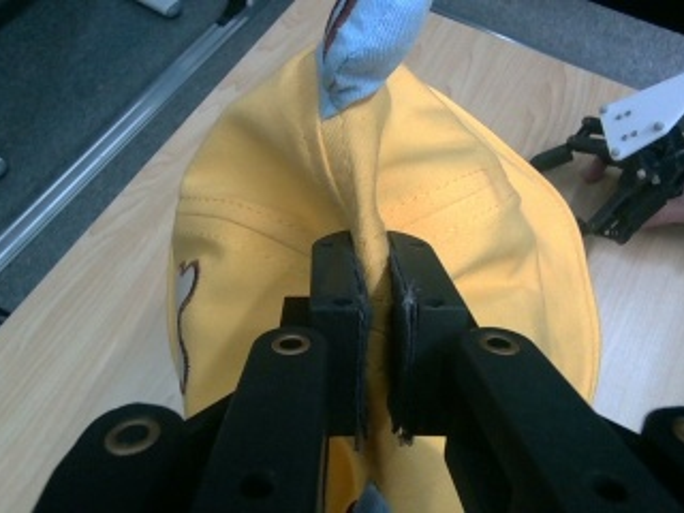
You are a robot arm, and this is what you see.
[INFO] farther from viewpoint the point at <88, 125> vs the hat seen at <300, 193>: the point at <88, 125>
